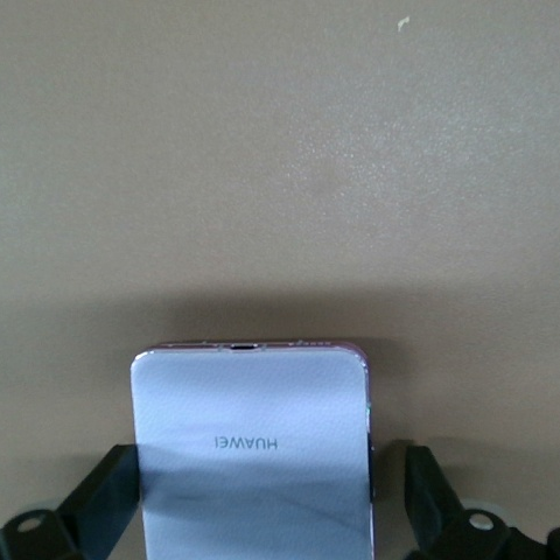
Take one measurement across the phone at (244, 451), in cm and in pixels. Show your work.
Actual size ~ 6.9 cm
Endpoints: (138, 452), (370, 450)
Size in pixels = sqrt((370 - 138)**2 + (452 - 450)**2) = 232 px
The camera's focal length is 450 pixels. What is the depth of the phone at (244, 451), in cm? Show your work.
Distance = focal length * actual size / size in pixels = 450 * 6.9 / 232 = 13.4 cm
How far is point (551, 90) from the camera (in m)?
0.133
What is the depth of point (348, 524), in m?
0.132
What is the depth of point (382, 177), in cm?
13.8
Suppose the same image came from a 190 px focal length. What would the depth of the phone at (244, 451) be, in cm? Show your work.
Distance = focal length * actual size / size in pixels = 190 * 6.9 / 232 = 5.7 cm
